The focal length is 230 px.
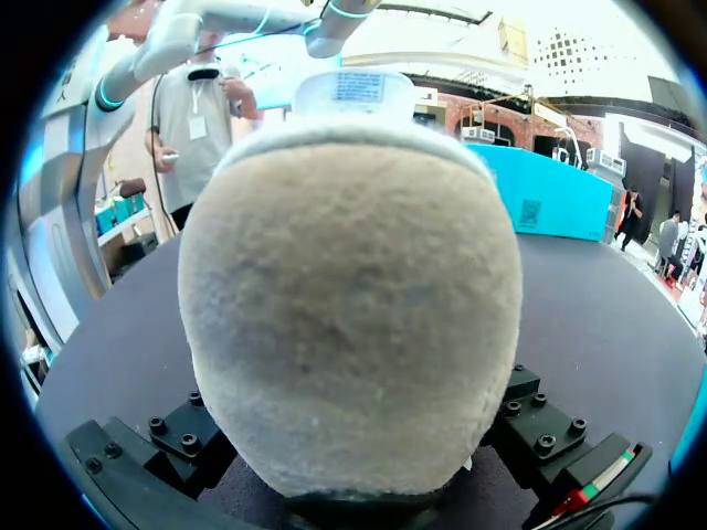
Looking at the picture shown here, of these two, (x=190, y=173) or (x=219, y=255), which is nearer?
(x=219, y=255)

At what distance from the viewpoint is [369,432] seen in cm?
3.9

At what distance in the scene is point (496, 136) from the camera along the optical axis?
14.590ft

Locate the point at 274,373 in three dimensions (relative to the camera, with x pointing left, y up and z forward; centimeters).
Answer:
(1.8, -1.9, 3.9)

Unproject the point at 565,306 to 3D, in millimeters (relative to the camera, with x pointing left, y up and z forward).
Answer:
(-196, -35, 169)

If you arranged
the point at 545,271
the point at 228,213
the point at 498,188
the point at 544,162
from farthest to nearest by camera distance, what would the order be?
the point at 498,188 → the point at 544,162 → the point at 545,271 → the point at 228,213

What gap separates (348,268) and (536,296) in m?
0.227

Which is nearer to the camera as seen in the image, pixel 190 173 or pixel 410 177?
pixel 410 177

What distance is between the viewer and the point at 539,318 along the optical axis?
0.160 meters

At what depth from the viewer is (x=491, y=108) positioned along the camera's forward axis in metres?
4.070

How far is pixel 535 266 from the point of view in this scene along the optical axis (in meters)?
0.238

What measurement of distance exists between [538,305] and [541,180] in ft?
0.787

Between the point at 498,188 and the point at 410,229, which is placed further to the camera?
the point at 498,188

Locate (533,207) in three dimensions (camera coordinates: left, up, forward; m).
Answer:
(-0.271, 0.107, 0.305)

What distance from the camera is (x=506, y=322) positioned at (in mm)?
43

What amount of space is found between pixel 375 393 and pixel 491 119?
6.374m

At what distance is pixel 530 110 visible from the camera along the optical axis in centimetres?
369.6

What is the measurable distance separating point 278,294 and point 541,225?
1.428 ft

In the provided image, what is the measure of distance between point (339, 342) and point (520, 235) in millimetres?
393

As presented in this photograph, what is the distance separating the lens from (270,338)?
0.038m

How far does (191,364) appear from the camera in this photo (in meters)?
0.122

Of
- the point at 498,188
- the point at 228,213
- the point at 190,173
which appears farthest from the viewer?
the point at 190,173
